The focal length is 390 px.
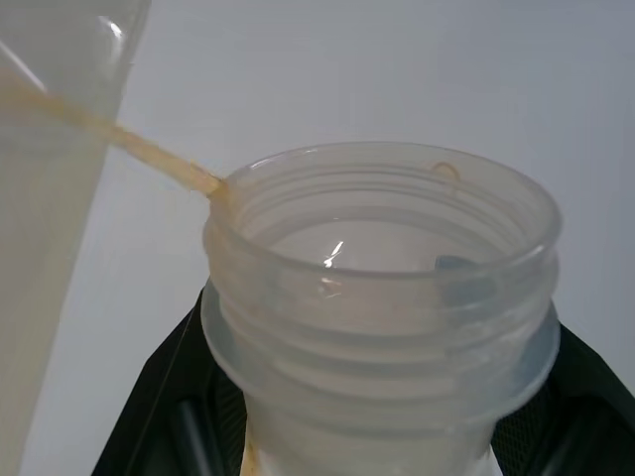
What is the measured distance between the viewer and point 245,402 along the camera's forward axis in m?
0.07

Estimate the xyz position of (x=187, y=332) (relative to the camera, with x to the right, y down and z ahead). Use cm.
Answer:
(-2.2, 1.7, 6.9)

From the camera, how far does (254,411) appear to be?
71 mm

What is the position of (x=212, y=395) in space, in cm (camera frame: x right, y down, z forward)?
(-1.6, 2.5, 6.2)

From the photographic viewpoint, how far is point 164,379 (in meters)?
0.06

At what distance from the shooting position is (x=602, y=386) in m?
0.06

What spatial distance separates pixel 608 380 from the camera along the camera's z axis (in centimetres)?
6.3

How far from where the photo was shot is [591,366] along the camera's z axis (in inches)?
2.59

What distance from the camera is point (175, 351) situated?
6.6 cm

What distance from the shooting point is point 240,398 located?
7.0cm

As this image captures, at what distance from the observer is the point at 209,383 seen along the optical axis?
63 mm
